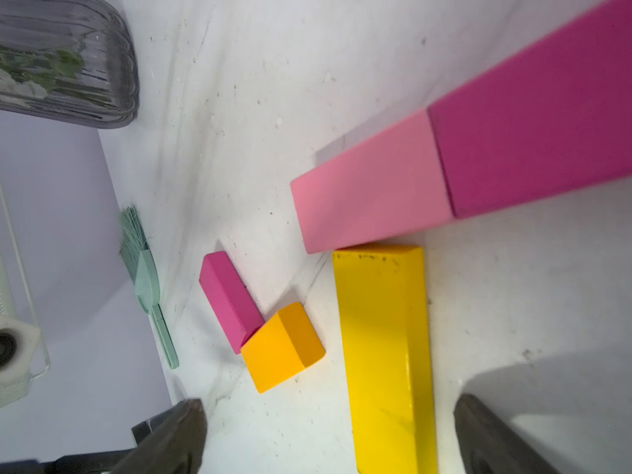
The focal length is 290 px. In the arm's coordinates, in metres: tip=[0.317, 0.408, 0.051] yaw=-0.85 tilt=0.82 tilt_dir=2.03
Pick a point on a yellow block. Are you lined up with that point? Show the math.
Yellow block: at (384, 361)
Spot straight below the gripper: (365, 384)
Error right in the picture ≈ 0.008 m
Error up in the picture ≈ 0.013 m
Picture right, in the arm's axes = (cos(yaw), sin(yaw)) = (cos(-0.85), sin(-0.85)) = (0.660, -0.751)
Picture up, in the arm's axes = (-sin(yaw), cos(yaw)) = (0.751, 0.660)
Move = error right × picture right + error up × picture up = 0.008 × (0.660, -0.751) + 0.013 × (0.751, 0.660) = (0.015, 0.003) m
New position = tip + move = (0.317, 0.408) + (0.015, 0.003) = (0.332, 0.411) m
Length of the move = √(0.015² + 0.003²) = 0.015 m
Lined up (within 0.02 m)? 0.015 < 0.02, so yes
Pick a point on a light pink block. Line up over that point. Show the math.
Light pink block: at (371, 190)
Spot straight below the gripper: (365, 384)
Error right in the picture ≈ 0.001 m
Error up in the picture ≈ 0.067 m
Picture right, in the arm's axes = (cos(yaw), sin(yaw)) = (cos(-0.85), sin(-0.85)) = (0.660, -0.751)
Picture up, in the arm's axes = (-sin(yaw), cos(yaw)) = (0.751, 0.660)
Move = error right × picture right + error up × picture up = 0.001 × (0.660, -0.751) + 0.067 × (0.751, 0.660) = (0.051, 0.043) m
New position = tip + move = (0.317, 0.408) + (0.051, 0.043) = (0.368, 0.451) m
Length of the move = √(0.051² + 0.043²) = 0.067 m
Lined up before moving (within 0.02 m)? 0.067 ≥ 0.02, so no
